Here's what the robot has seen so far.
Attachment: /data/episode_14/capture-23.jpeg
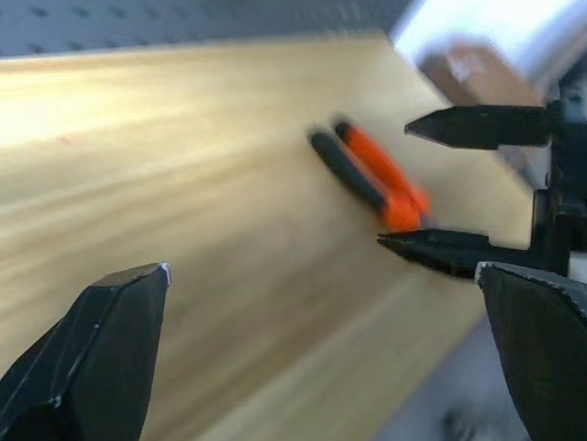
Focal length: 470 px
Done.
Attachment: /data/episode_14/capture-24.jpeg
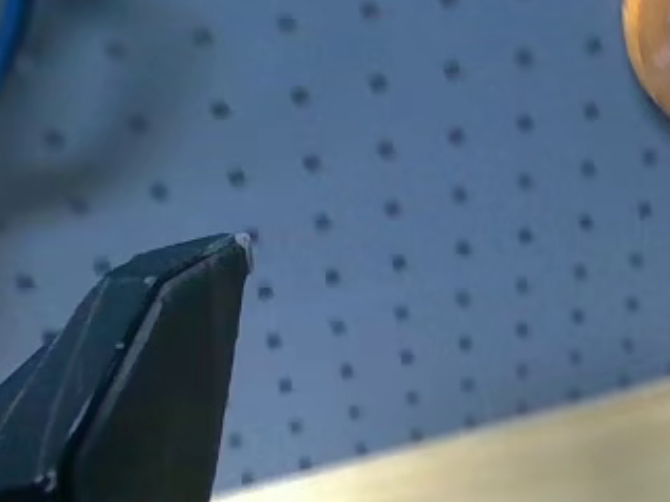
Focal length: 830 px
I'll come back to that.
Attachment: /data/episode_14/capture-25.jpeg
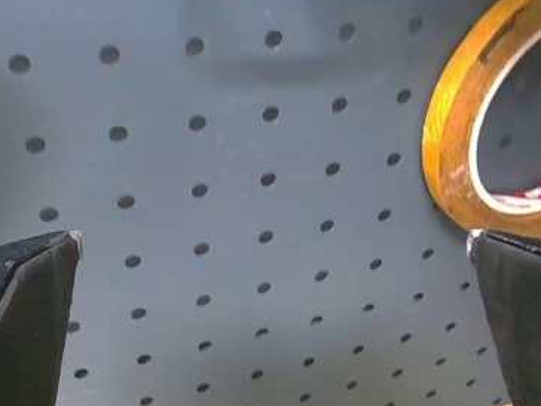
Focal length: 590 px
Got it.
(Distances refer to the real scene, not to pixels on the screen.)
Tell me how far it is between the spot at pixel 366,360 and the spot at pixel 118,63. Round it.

~18 centimetres

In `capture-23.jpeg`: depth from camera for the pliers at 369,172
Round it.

About 37 centimetres from the camera.

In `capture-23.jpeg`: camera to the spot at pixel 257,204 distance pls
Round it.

29 centimetres, roughly.

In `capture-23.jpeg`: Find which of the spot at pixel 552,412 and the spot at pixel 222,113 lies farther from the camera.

The spot at pixel 222,113 lies farther out.

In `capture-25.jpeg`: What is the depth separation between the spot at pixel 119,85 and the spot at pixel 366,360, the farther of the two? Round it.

The spot at pixel 366,360 sits 11 centimetres further back.

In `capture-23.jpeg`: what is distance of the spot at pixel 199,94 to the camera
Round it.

The camera is 33 centimetres from the spot at pixel 199,94.

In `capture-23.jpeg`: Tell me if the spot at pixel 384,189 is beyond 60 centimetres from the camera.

Nope.

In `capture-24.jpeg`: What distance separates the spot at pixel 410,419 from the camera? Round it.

The camera is 36 centimetres from the spot at pixel 410,419.

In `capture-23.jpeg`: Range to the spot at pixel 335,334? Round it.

Estimated at 26 centimetres.

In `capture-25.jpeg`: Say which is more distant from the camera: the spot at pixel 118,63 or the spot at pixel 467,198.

It's the spot at pixel 467,198.

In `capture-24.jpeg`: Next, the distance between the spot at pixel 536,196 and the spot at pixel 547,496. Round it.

They're about 13 centimetres apart.

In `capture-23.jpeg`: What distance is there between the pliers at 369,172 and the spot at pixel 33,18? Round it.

My estimate is 24 centimetres.

